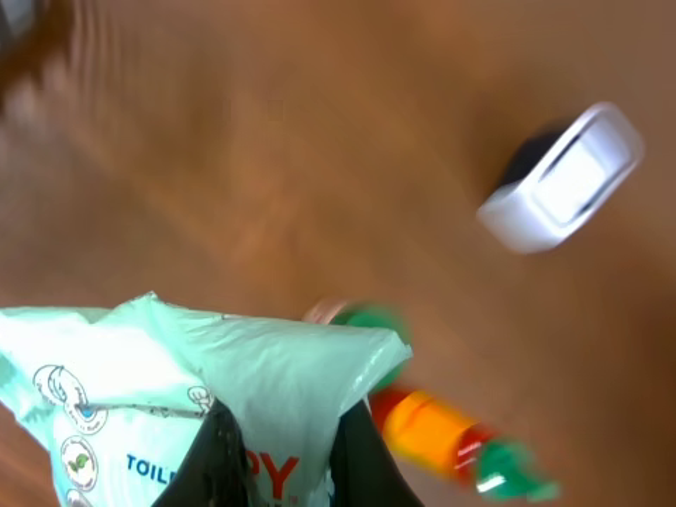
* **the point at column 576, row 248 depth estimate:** 23.5 inches
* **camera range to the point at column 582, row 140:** 19.0 inches
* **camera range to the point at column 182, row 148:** 15.2 inches
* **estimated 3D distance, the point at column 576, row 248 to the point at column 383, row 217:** 11.2 inches
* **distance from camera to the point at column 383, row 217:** 18.6 inches
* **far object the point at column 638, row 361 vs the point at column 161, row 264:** the point at column 638, row 361
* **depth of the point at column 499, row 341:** 21.1 inches
